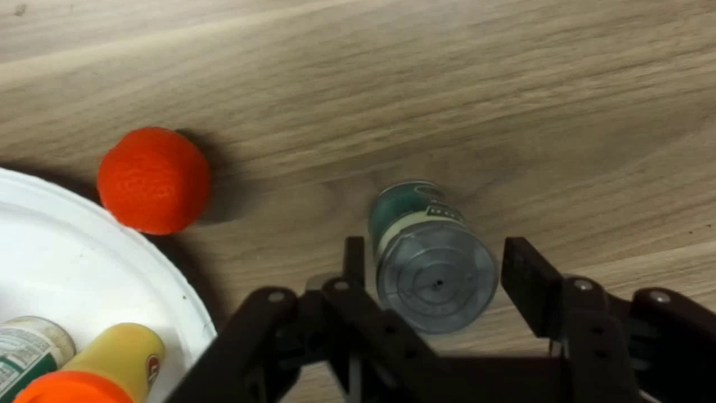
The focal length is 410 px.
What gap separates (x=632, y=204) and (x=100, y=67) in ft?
0.865

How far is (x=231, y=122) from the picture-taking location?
0.194 m

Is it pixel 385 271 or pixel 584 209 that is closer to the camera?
pixel 385 271

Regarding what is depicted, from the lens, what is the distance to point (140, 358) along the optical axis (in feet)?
0.675

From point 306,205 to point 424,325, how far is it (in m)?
0.085

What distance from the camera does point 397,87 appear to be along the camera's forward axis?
19.1cm

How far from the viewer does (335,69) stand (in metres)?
0.187

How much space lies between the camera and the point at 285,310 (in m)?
0.109

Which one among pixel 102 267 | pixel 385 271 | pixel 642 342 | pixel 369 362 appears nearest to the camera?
pixel 369 362

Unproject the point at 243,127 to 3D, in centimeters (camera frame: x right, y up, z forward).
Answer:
(-5.4, 3.5, 19.5)

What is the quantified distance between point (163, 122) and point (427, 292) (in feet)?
0.464

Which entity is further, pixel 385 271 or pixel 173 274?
pixel 173 274

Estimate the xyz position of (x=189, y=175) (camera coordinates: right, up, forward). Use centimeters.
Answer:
(-6.7, 1.0, 16.4)

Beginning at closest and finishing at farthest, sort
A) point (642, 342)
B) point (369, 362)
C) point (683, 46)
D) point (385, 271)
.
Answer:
point (369, 362) → point (642, 342) → point (385, 271) → point (683, 46)

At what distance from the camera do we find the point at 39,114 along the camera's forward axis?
190 mm

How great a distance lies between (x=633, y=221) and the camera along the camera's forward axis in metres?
0.215

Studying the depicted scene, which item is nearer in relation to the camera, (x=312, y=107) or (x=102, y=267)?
(x=312, y=107)

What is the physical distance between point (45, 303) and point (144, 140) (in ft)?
0.408

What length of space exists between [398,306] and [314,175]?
0.080m

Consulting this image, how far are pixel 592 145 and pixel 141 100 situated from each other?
0.702 feet

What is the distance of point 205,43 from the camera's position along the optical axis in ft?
0.599

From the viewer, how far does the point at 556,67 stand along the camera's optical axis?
0.622ft

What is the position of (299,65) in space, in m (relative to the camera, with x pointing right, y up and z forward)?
(-0.026, 0.061, 0.186)
